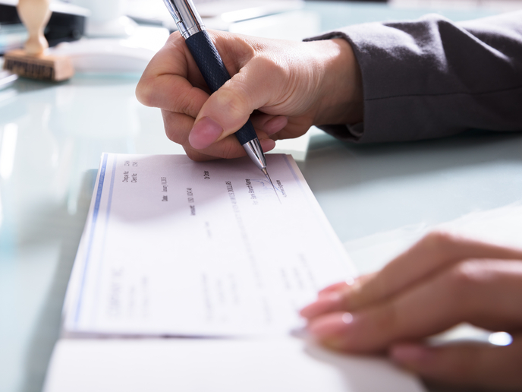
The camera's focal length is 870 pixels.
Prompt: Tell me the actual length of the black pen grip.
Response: Estimated 59 mm.

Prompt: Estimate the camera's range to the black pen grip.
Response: The depth is 428 mm.

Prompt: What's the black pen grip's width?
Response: 12 mm or so.

